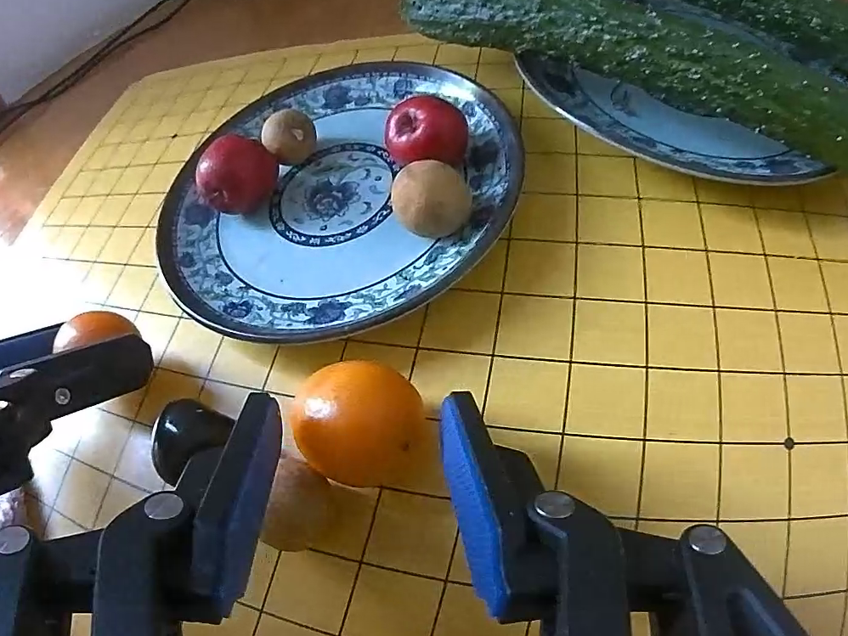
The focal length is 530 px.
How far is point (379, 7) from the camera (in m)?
0.318
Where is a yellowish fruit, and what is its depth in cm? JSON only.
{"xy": [295, 505], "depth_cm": 12.1}
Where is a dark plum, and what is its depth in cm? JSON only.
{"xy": [184, 434], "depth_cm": 13.8}
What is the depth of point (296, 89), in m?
0.244
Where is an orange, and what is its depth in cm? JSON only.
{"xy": [359, 423], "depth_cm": 12.1}
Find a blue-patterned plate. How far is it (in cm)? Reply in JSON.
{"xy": [226, 287], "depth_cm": 19.0}
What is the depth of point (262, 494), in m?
0.095
